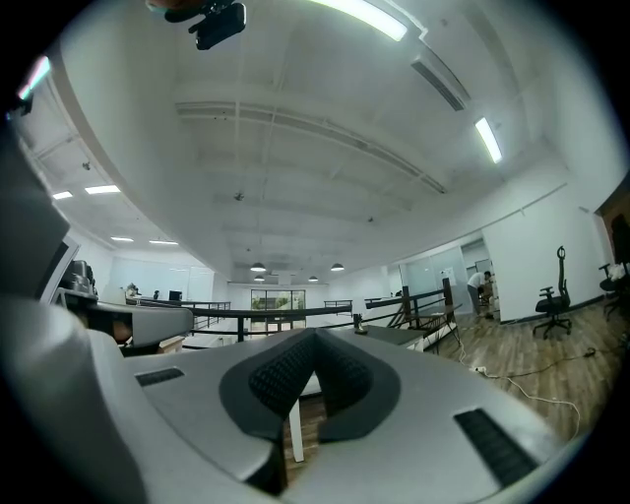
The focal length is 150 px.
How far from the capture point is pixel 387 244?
4.801m

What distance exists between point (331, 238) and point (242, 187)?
150.79 inches

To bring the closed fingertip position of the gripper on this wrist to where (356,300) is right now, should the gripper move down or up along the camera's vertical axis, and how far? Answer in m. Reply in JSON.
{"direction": "down", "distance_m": 0.445}

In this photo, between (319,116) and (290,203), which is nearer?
(319,116)

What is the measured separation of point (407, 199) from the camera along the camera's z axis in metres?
3.797

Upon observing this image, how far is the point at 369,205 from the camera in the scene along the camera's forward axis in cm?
409.2

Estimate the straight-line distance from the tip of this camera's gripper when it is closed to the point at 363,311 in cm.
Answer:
148.1

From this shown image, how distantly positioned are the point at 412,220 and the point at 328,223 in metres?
2.712

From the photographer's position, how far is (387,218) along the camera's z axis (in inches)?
189.52

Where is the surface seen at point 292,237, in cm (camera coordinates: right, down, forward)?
(-85.9, -58.2, 562.8)

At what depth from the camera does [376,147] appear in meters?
1.979

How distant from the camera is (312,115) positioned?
62.25 inches

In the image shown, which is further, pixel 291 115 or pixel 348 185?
pixel 348 185

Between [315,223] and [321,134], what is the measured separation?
3.209 m

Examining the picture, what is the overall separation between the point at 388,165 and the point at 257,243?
5201 millimetres

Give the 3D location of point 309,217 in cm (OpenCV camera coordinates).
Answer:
(-17.7, -112.0, 454.9)

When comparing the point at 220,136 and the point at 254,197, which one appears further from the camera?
the point at 254,197

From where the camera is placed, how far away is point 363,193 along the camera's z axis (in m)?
3.529

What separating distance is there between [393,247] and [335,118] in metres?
4.103

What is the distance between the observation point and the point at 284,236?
5485mm

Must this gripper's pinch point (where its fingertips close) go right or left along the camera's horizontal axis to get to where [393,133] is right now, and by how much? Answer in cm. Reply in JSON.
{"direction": "right", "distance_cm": 127.0}

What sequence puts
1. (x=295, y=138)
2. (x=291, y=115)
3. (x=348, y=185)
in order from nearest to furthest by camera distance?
(x=291, y=115) < (x=295, y=138) < (x=348, y=185)

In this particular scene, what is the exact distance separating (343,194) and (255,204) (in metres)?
2.338

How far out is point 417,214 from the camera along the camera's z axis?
150.40 inches

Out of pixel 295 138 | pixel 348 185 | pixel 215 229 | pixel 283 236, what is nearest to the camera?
pixel 295 138

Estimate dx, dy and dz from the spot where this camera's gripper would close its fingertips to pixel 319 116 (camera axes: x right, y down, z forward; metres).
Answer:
(0.064, -1.908, 1.493)

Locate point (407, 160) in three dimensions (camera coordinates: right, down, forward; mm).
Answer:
(1760, -1766, 2315)
